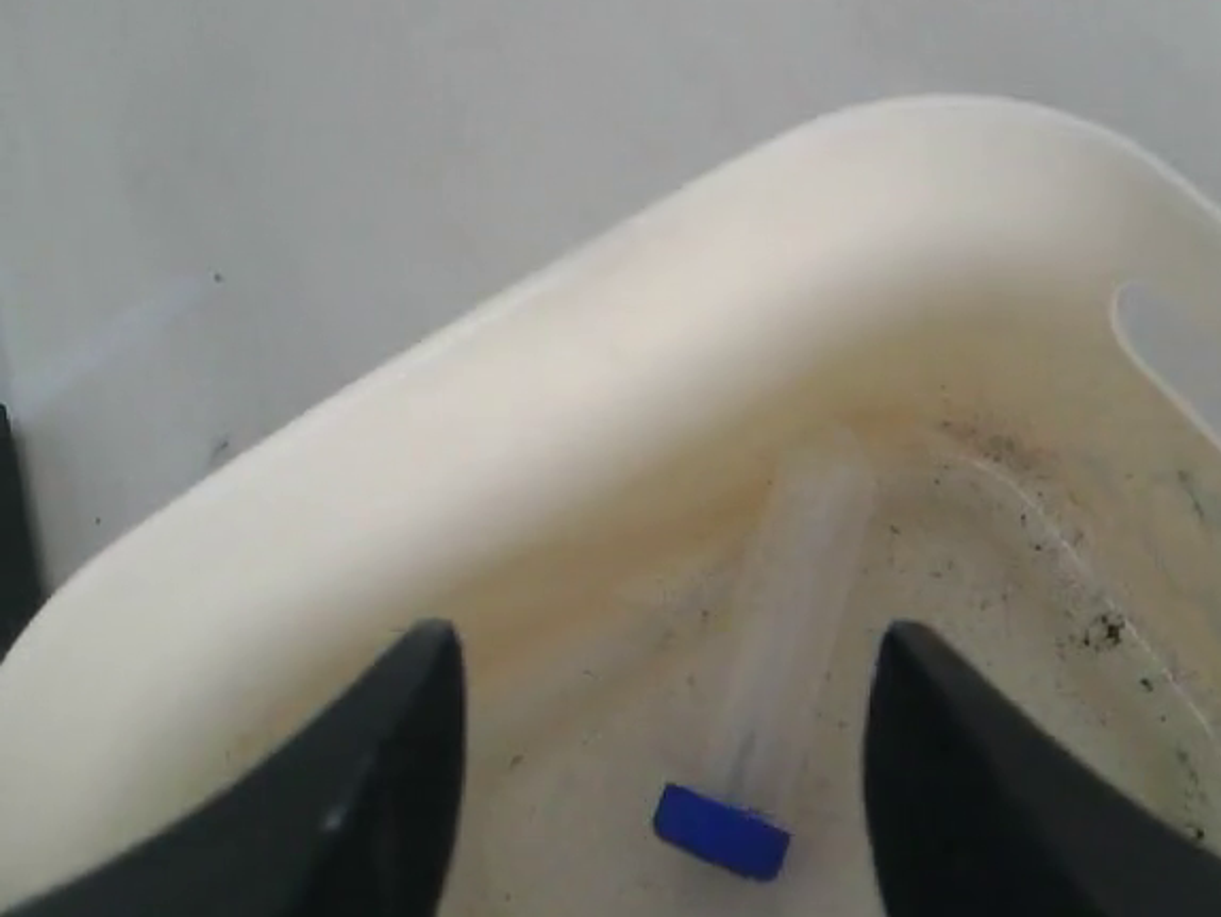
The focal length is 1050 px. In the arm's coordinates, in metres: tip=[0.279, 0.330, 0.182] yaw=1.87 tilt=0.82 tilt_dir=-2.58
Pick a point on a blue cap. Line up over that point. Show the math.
Blue cap: at (724, 832)
Spot straight below the gripper: (840, 814)
Gap right in the image ≈ -0.031 m
Gap up in the image ≈ -0.005 m
Image right, in the arm's axes = (cos(yaw), sin(yaw)) = (cos(1.87), sin(1.87)) = (-0.295, 0.956)
Image up, in the arm's axes = (-sin(yaw), cos(yaw)) = (-0.956, -0.295)
Move = gap right × image right + gap up × image up = -0.031 × (-0.295, 0.956) + (-0.005) × (-0.956, -0.295) = (0.014, -0.028) m
Goal = tip + move = (0.279, 0.330) + (0.014, -0.028) = (0.293, 0.302) m
Distance to move = √(0.014² + (-0.028)²) = 0.031 m
Lined up to begin with (within 0.02 m)? 0.031 ≥ 0.02, so no
